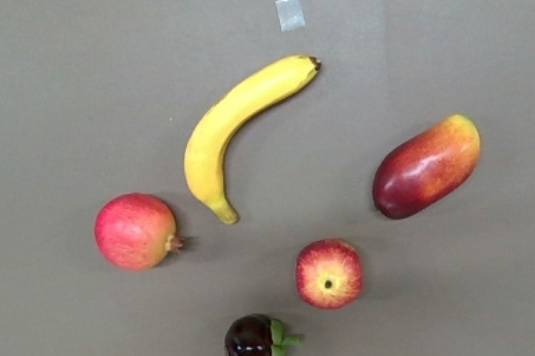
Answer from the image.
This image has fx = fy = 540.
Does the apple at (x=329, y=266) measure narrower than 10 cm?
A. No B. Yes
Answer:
B. Yes
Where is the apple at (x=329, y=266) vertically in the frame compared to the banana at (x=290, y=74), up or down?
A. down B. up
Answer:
A. down
